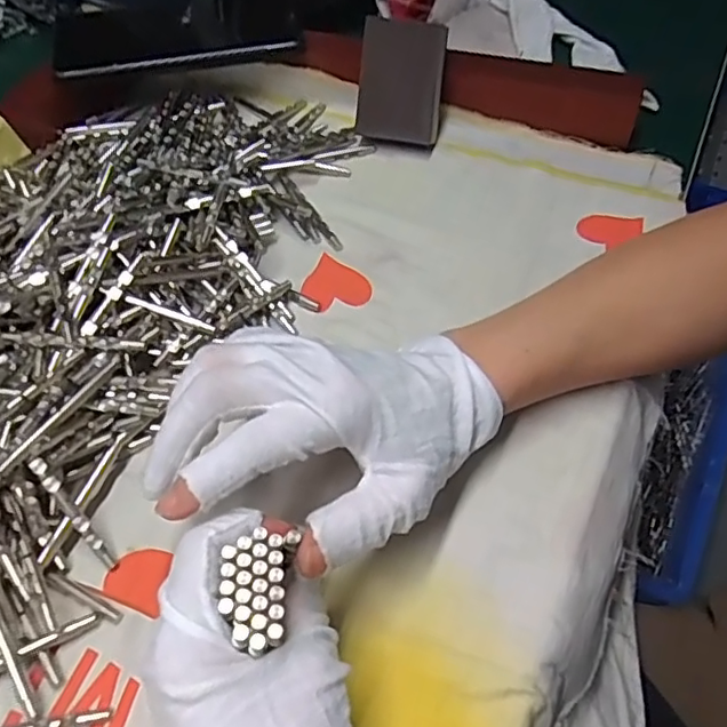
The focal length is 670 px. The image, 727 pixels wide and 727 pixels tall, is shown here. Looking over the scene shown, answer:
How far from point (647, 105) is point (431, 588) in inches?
13.99

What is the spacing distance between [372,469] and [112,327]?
15.8 centimetres

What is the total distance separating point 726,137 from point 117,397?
4.957ft

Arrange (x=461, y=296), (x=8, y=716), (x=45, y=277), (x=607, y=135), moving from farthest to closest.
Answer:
(x=607, y=135) → (x=461, y=296) → (x=45, y=277) → (x=8, y=716)

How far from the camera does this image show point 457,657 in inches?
10.24

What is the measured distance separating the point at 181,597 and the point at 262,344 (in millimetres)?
98

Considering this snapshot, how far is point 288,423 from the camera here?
0.235 m

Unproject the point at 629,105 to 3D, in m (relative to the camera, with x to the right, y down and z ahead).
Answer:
(0.164, -0.159, 0.409)

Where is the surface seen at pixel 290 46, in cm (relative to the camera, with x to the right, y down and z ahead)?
(-4.7, -20.7, 43.9)

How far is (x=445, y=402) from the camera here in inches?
10.55

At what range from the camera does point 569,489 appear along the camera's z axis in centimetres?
29.8

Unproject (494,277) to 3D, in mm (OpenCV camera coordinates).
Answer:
(75, -50, 381)

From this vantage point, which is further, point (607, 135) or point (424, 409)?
point (607, 135)

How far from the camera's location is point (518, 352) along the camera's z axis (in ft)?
0.953

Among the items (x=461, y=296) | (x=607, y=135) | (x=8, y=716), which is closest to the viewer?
(x=8, y=716)

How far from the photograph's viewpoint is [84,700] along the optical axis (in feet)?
0.849

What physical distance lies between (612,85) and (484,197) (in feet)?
0.346

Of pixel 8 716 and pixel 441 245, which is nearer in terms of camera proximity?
pixel 8 716

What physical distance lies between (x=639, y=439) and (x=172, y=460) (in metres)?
0.222

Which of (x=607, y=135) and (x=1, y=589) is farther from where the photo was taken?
(x=607, y=135)

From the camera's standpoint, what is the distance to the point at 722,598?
0.657 m

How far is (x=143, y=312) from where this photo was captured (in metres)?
0.333

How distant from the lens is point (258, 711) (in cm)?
20.3
